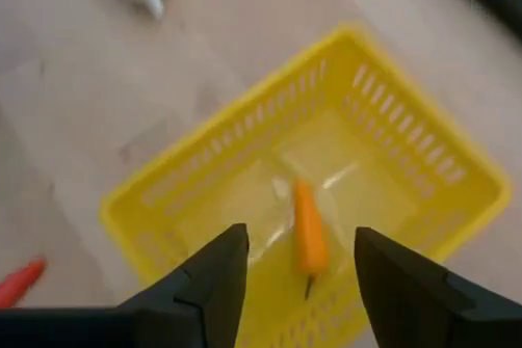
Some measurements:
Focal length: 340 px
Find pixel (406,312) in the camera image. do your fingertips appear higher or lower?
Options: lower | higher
higher
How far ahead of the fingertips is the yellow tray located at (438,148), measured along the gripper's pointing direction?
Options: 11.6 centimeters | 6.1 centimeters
6.1 centimeters
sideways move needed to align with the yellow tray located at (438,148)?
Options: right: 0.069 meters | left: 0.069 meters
right: 0.069 meters
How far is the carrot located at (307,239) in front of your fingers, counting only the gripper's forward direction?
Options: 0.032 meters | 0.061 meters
0.061 meters
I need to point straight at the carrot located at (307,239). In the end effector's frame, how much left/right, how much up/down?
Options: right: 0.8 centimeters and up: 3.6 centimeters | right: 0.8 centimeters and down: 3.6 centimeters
right: 0.8 centimeters and down: 3.6 centimeters
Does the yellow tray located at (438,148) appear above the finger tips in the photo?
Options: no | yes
yes
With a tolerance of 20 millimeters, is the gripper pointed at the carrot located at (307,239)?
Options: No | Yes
No
